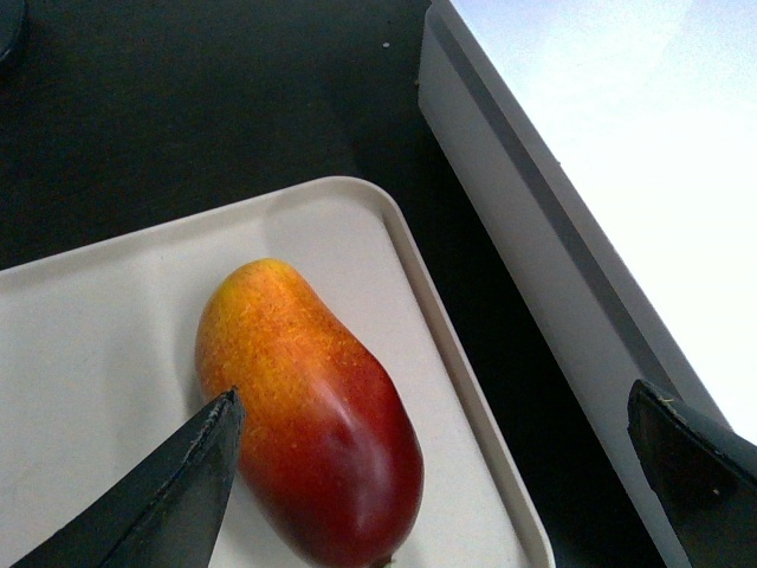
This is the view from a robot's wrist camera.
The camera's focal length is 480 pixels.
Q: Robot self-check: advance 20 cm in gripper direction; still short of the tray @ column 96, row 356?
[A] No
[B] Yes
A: A
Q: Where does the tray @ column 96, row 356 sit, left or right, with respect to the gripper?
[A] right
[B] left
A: B
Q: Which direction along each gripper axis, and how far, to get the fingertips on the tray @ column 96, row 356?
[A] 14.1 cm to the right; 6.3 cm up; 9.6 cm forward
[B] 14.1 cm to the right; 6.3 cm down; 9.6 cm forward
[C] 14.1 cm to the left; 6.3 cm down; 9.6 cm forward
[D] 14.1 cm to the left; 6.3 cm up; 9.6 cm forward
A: C
